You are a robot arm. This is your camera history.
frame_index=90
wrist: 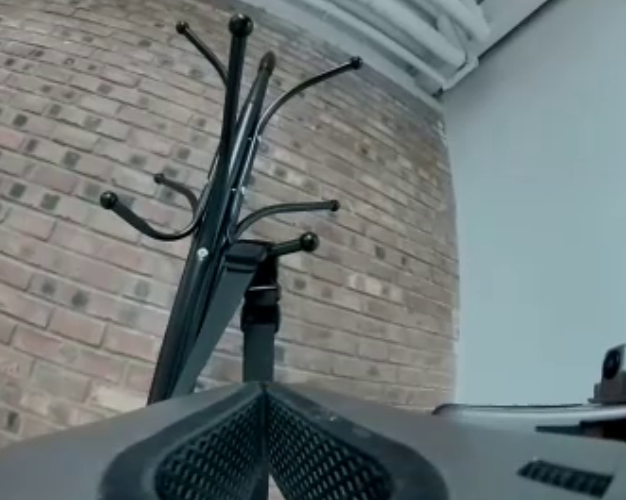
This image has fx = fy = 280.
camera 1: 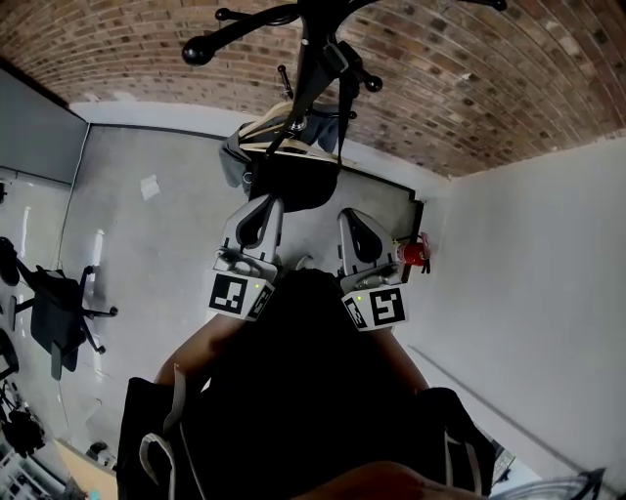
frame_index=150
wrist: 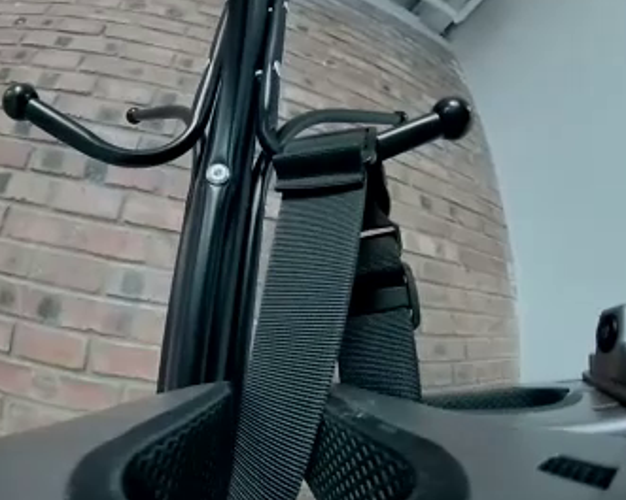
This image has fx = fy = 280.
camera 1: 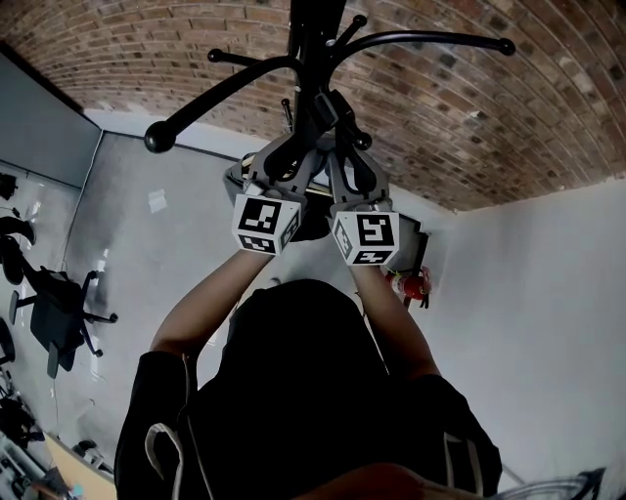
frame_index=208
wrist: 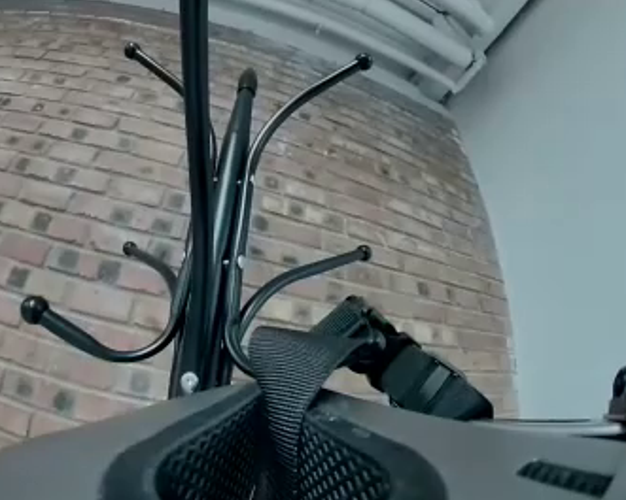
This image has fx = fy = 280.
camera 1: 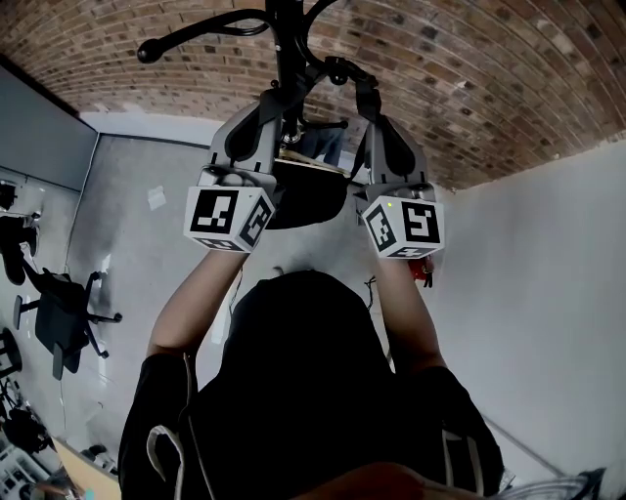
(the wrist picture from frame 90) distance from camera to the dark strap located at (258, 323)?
29.5 centimeters
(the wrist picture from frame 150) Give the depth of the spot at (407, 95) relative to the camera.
83.6 centimeters
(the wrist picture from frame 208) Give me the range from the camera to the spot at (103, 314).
39.4 centimeters
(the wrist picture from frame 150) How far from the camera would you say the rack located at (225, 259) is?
12.4 centimeters
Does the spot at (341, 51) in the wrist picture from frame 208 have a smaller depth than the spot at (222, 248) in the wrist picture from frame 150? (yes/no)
no
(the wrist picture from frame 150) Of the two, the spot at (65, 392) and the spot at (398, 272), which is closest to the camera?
the spot at (398, 272)
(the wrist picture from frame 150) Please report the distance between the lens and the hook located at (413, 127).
13.8 centimeters
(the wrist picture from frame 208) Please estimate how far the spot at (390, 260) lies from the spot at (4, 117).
104.1 centimeters
